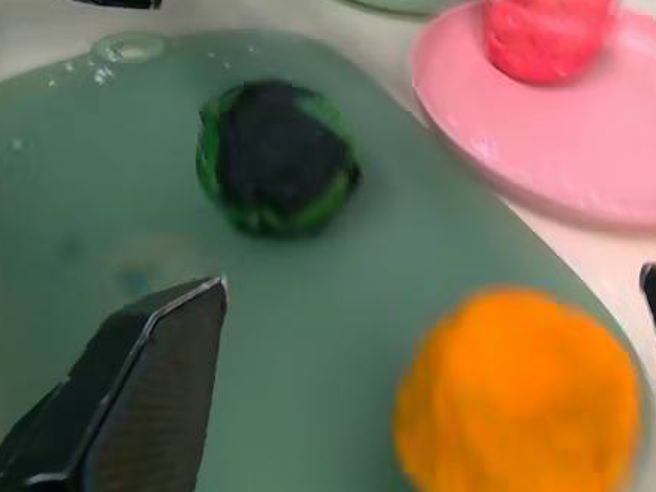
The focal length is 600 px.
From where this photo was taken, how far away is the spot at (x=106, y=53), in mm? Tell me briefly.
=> The spot at (x=106, y=53) has a depth from the camera of 333 mm.
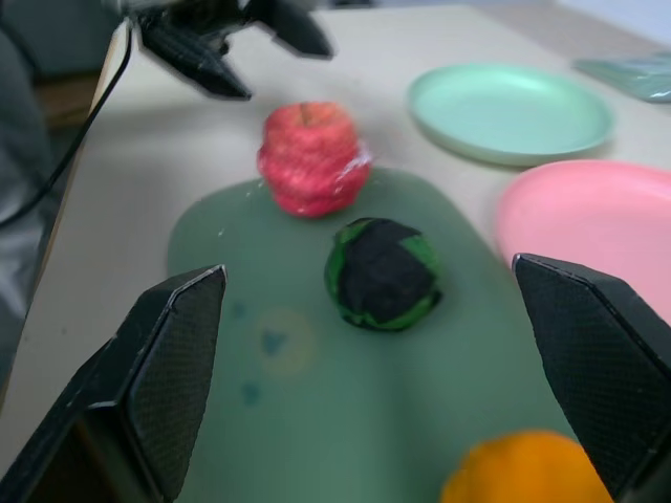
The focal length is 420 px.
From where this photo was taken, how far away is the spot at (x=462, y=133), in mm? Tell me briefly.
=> The spot at (x=462, y=133) has a depth from the camera of 401 mm.
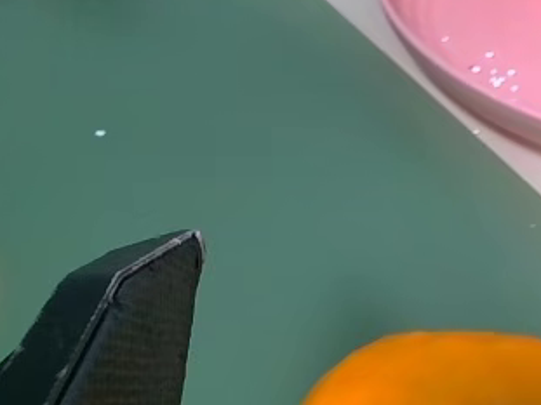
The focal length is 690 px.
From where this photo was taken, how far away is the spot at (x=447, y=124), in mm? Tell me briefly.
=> The spot at (x=447, y=124) has a depth from the camera of 209 mm.
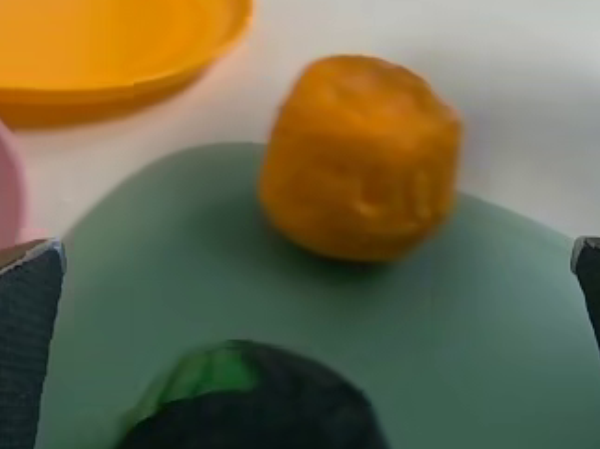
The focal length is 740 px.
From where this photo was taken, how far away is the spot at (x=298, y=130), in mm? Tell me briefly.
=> The spot at (x=298, y=130) has a depth from the camera of 235 mm.
